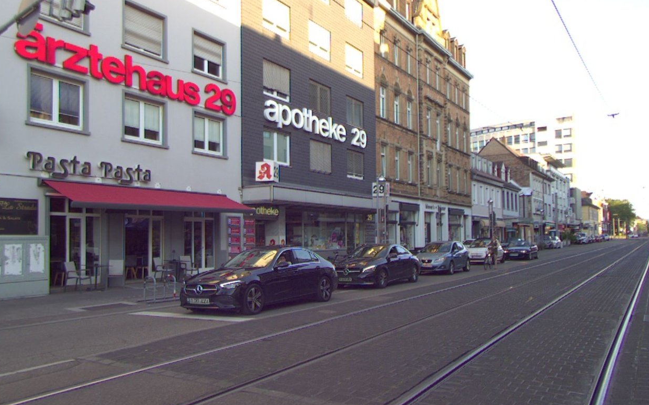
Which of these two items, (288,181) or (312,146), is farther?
(312,146)

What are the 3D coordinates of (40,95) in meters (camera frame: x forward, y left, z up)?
(14.74, 8.49, 3.09)

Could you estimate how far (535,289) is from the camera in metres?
13.6

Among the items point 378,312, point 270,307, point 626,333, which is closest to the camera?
point 626,333

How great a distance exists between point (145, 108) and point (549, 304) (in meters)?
14.2

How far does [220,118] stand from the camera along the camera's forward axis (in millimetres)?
21445

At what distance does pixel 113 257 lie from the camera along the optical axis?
16066 mm

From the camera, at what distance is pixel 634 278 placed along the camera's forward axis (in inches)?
651

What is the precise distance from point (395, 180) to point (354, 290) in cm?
2292

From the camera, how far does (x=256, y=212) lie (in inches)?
912

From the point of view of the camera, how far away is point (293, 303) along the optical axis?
11.6 m

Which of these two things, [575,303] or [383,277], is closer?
[575,303]

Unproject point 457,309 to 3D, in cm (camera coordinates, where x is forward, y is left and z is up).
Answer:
(1013, -253, -197)

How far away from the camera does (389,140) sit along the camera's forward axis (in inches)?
1419

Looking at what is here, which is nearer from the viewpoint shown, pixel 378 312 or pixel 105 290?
pixel 378 312

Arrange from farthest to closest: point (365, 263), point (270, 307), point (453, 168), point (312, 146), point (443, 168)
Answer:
point (453, 168)
point (443, 168)
point (312, 146)
point (365, 263)
point (270, 307)

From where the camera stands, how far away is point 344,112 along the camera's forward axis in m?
30.5

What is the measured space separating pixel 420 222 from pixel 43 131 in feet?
98.6

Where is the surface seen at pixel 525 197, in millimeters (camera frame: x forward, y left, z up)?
(77769, -28788, 694)

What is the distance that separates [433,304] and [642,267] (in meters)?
14.6

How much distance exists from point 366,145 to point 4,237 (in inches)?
913

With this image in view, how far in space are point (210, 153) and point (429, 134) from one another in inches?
1003

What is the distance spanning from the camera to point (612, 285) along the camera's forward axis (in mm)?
14490
